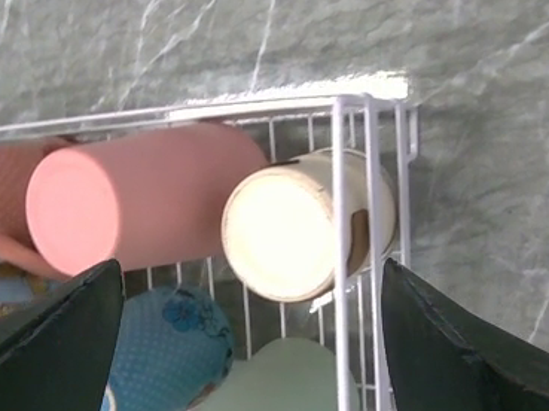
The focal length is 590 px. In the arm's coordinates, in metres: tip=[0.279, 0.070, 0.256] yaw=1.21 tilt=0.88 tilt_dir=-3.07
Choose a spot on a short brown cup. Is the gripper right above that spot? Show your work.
Short brown cup: pixel (302, 221)
Going straight down, the gripper lands at: (444, 197)
Error right in the picture: about -0.037 m
Error up in the picture: about -0.002 m
Picture right, in the arm's axes = (cos(yaw), sin(yaw)) = (cos(1.21), sin(1.21)) = (0.353, 0.936)
Picture up, in the arm's axes = (-sin(yaw), cos(yaw)) = (-0.936, 0.353)
Move = error right * picture right + error up * picture up = -0.037 * (0.353, 0.936) + (-0.002) * (-0.936, 0.353) = (-0.011, -0.035) m
Target = tip + move = (0.279, 0.070) + (-0.011, -0.035) = (0.268, 0.035) m
Distance to move = sqrt((-0.011)^2 + (-0.035)^2) = 0.037 m
Lined up (within 0.02 m)? 0.037 >= 0.02, so no
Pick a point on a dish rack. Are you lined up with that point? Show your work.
Dish rack: pixel (369, 191)
Going straight down, the gripper lands at: (444, 197)
Error right in the picture: about -0.012 m
Error up in the picture: about 0.012 m
Picture right, in the arm's axes = (cos(yaw), sin(yaw)) = (cos(1.21), sin(1.21)) = (0.353, 0.936)
Picture up, in the arm's axes = (-sin(yaw), cos(yaw)) = (-0.936, 0.353)
Move = error right * picture right + error up * picture up = -0.012 * (0.353, 0.936) + 0.012 * (-0.936, 0.353) = (-0.015, -0.007) m
Target = tip + move = (0.279, 0.070) + (-0.015, -0.007) = (0.264, 0.063) m
Distance to move = sqrt((-0.015)^2 + (-0.007)^2) = 0.017 m
Lined up (within 0.02 m)? 0.017 < 0.02, so yes
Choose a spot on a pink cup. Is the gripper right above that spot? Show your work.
Pink cup: pixel (148, 198)
Going straight down, the gripper lands at: (444, 197)
Error right in the picture: about -0.103 m
Error up in the picture: about 0.008 m
Picture right, in the arm's axes = (cos(yaw), sin(yaw)) = (cos(1.21), sin(1.21)) = (0.353, 0.936)
Picture up, in the arm's axes = (-sin(yaw), cos(yaw)) = (-0.936, 0.353)
Move = error right * picture right + error up * picture up = -0.103 * (0.353, 0.936) + 0.008 * (-0.936, 0.353) = (-0.044, -0.094) m
Target = tip + move = (0.279, 0.070) + (-0.044, -0.094) = (0.235, -0.024) m
Distance to move = sqrt((-0.044)^2 + (-0.094)^2) = 0.104 m
Lined up (within 0.02 m)? 0.104 >= 0.02, so no
